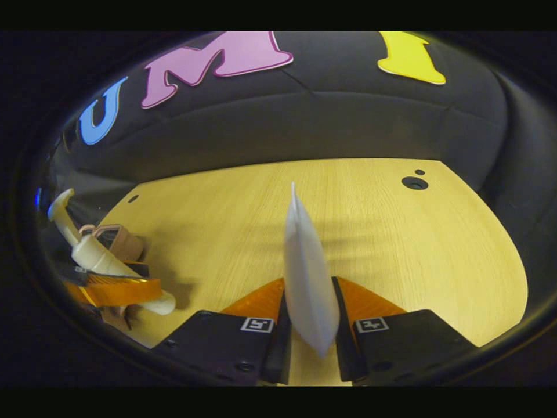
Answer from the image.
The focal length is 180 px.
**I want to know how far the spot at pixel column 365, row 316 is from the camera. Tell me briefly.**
That's 2.8 in.

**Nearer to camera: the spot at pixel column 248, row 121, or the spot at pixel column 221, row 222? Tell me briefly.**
The spot at pixel column 221, row 222, it seems.

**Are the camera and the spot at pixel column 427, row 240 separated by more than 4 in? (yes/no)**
Yes

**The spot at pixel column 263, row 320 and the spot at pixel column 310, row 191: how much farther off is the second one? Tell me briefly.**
9.5 in.

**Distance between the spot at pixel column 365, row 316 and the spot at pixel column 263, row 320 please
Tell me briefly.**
Around 2.2 in.

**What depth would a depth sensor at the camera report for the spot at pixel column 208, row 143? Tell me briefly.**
16.7 in or so.

